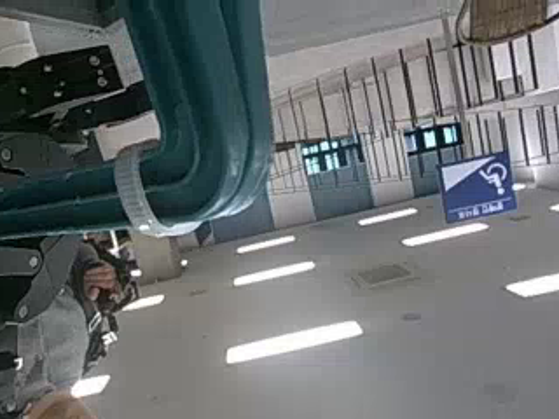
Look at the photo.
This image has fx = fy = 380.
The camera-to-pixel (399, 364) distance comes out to 9.6 feet.
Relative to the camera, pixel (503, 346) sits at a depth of 9.3 feet.
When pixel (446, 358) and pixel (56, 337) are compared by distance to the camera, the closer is pixel (56, 337).
